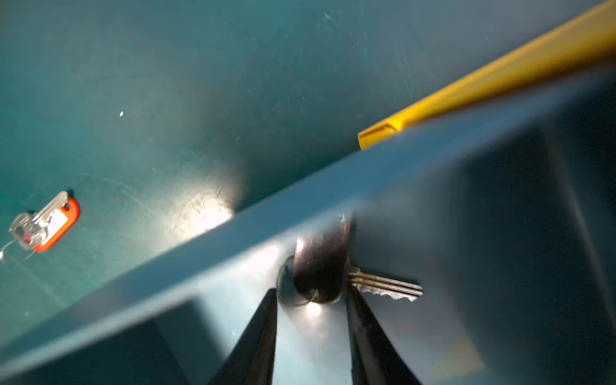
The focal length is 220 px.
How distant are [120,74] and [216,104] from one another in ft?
0.23

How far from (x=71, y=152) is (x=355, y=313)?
0.22m

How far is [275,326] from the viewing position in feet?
0.31

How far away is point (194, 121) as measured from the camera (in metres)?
0.16

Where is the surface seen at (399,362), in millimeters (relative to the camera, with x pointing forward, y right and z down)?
(61, 26, 47)

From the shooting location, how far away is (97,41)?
0.15 meters

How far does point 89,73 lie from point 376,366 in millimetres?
237

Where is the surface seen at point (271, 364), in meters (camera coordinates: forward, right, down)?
(0.087, -0.014, 0.067)

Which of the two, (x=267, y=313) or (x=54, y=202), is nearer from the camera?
(x=267, y=313)

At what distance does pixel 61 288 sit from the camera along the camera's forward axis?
0.17 m

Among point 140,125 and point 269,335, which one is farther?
point 140,125

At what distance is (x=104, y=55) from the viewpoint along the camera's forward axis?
0.15 metres

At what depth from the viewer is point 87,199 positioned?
0.16 meters

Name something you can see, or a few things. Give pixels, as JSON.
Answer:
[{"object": "silver key", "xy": [383, 286]}]

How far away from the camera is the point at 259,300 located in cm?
15.0

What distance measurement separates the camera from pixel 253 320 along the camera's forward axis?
0.262 feet
